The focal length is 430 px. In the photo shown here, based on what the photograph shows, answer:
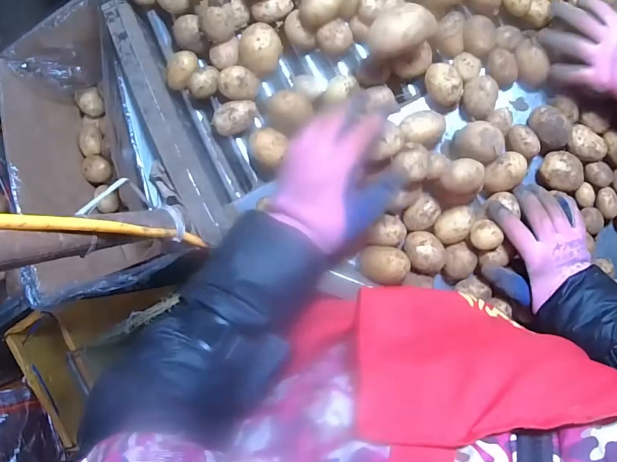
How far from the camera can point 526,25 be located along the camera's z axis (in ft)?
1.40

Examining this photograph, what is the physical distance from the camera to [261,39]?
454 mm

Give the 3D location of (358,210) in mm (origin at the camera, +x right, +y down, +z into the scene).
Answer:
(46, -18, 394)

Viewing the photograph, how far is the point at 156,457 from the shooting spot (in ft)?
0.76

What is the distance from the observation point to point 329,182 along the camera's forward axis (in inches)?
15.07

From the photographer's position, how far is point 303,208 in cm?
38.9

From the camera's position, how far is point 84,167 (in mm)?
738

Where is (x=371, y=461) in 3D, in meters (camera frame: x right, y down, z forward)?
(0.025, 0.099, 0.164)

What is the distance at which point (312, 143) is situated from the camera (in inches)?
15.77

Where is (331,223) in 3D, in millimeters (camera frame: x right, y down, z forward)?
(21, -7, 386)

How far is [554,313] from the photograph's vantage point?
1.372 feet

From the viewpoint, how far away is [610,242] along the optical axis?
486 millimetres
